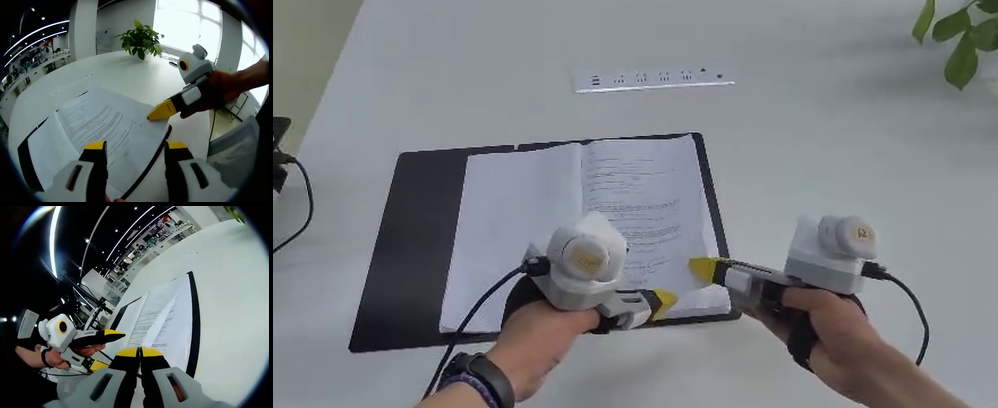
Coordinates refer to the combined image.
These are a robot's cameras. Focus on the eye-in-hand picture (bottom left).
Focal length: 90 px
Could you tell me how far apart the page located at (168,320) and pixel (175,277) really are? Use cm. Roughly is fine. about 19 cm
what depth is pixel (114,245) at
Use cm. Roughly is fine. about 427 cm
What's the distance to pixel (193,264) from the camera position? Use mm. about 254 mm
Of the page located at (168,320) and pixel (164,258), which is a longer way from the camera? pixel (164,258)
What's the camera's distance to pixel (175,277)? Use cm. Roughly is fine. about 30 cm
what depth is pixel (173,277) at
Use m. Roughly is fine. about 0.31 m
